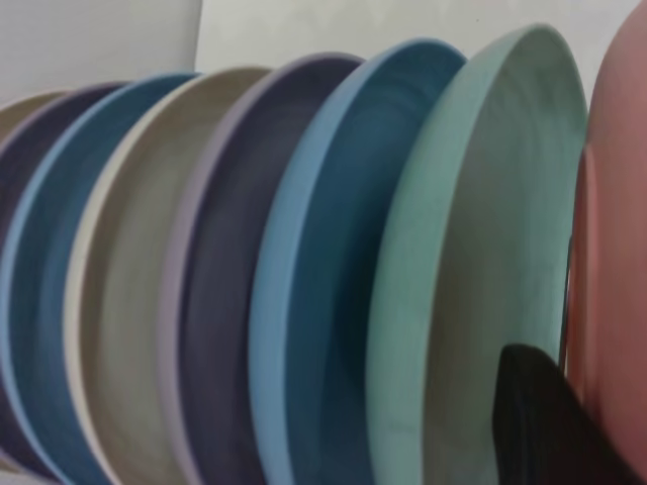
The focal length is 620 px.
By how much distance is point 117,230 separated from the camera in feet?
0.70

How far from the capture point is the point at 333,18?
0.40 metres

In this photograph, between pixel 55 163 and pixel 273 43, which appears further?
pixel 273 43

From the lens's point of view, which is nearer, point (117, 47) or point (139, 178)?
point (139, 178)

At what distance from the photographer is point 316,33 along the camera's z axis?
40.5 cm

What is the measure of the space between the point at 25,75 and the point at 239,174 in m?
0.23

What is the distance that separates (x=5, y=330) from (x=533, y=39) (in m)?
0.20

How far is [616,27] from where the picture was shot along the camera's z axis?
0.32 m

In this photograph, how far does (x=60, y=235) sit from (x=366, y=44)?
0.772 feet

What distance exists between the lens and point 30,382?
213 mm

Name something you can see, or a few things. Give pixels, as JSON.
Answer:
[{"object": "pink plate", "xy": [616, 263]}, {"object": "teal plate", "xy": [475, 263]}]

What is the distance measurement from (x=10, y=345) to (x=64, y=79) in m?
0.22

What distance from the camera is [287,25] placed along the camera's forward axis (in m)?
0.42

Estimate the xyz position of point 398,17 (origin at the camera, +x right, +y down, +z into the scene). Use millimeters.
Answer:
(41, -141, 378)

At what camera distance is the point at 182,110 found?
231 mm

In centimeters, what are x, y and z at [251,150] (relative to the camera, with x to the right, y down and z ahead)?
(-2.6, -3.3, 20.6)

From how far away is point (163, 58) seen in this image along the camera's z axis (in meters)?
0.43

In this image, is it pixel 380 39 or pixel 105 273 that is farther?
pixel 380 39
